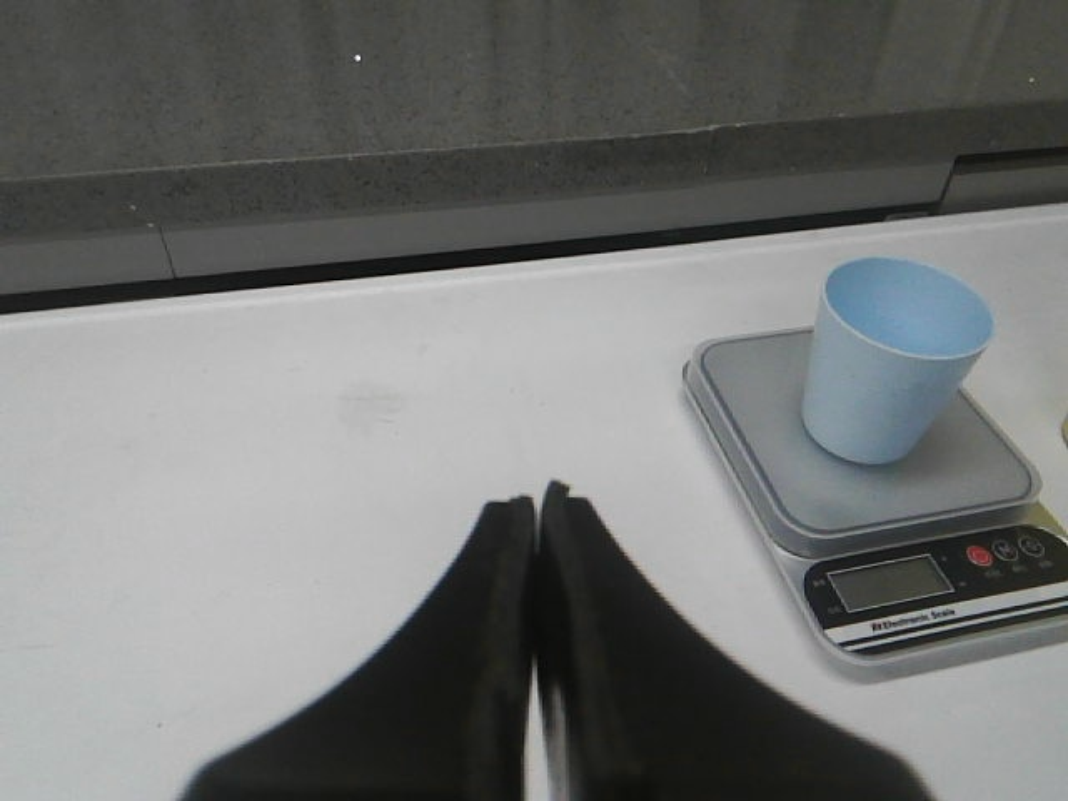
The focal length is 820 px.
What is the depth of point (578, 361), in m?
0.53
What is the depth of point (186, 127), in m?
0.55
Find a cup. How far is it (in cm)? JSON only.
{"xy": [903, 329], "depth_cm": 40.7}
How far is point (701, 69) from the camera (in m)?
0.64
